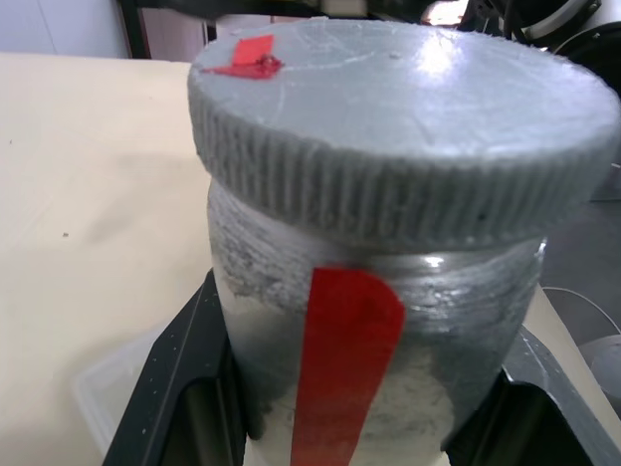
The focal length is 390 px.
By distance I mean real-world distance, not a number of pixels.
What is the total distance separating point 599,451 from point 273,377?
0.047 metres

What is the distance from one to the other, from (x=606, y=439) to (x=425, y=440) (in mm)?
25

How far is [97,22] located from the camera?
2.912ft

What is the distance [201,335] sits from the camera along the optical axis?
6.5 cm

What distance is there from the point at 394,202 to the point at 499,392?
39 millimetres

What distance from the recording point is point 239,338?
0.059 metres

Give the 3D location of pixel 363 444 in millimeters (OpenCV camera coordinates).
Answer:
(8, 33, 60)

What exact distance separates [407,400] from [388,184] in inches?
1.27

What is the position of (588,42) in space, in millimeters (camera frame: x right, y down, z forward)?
(191, -131, 269)

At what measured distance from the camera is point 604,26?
0.264 m

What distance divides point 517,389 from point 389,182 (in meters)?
0.041

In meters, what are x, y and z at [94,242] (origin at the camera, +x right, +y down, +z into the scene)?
(-0.148, 0.007, 0.265)

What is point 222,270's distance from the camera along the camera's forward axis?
0.188 feet

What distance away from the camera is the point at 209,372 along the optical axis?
58 mm

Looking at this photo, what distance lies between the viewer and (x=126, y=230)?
0.903 ft

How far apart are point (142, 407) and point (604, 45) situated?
343 mm

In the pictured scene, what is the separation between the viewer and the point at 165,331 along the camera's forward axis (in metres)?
0.067

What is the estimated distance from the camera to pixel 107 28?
917 millimetres
